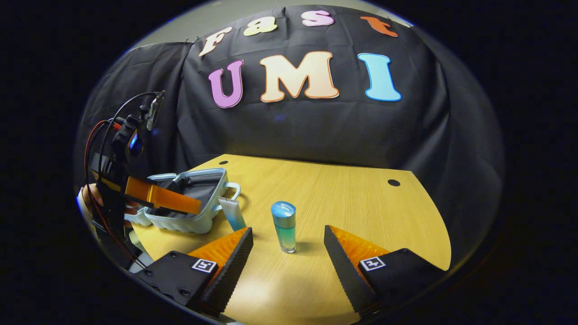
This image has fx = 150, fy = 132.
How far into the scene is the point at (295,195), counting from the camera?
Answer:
Approx. 47.3 cm
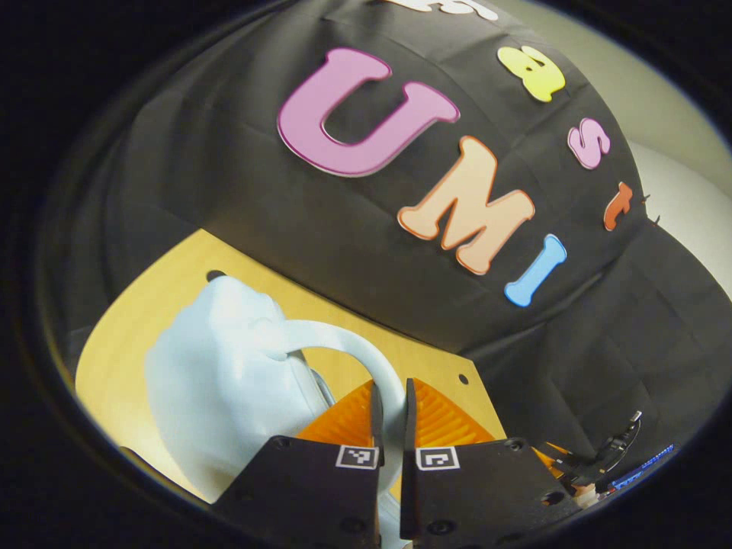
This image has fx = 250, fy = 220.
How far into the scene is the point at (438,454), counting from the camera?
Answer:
Approx. 5.8 cm
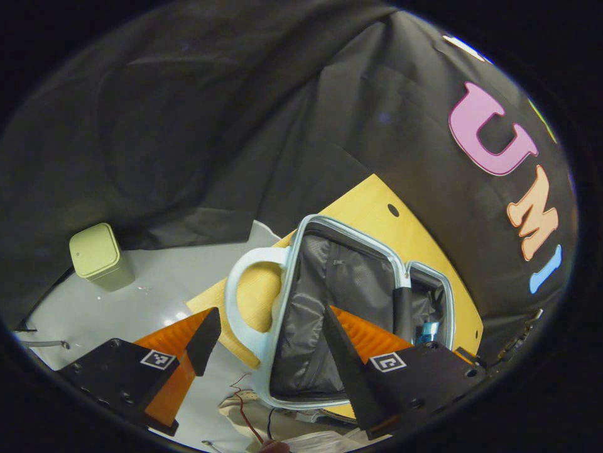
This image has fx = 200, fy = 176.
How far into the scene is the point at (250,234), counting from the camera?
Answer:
Approx. 107.5 cm
